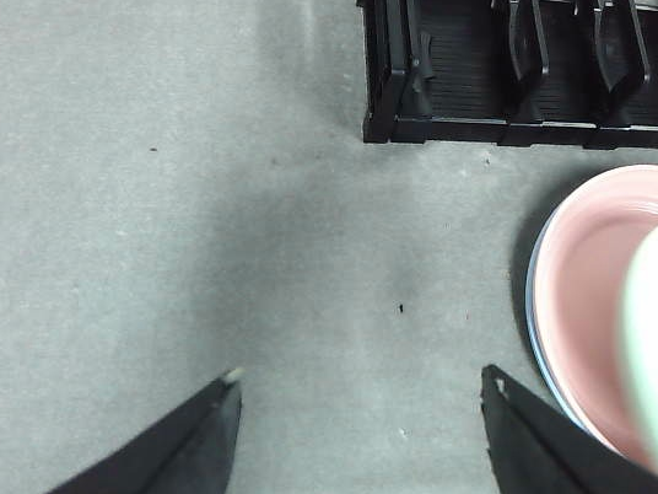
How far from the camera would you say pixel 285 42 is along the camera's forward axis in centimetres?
38.4

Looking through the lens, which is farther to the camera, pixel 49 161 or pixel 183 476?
pixel 49 161

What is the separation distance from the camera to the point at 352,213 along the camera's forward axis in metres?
0.354

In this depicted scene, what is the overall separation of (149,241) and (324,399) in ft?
0.451

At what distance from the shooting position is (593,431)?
1.013ft

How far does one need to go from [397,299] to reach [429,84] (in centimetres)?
14.8

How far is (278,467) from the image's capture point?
0.306 m

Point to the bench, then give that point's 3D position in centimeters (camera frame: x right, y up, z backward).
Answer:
(183, 200), at (-8.7, 2.8, -34.3)

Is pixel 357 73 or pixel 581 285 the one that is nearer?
pixel 581 285

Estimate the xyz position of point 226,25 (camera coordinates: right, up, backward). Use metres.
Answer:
(-0.068, 0.149, -0.382)

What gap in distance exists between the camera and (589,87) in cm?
38.0

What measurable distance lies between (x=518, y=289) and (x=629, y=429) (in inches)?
4.12

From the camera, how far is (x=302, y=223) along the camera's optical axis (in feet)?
1.141

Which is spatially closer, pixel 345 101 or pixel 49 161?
pixel 49 161

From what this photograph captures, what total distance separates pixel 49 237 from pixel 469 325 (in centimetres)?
25.1

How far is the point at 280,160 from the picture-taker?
1.176 feet

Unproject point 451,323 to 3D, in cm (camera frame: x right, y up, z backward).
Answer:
(7.6, -4.8, -34.1)

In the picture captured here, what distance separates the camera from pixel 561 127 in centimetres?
36.7
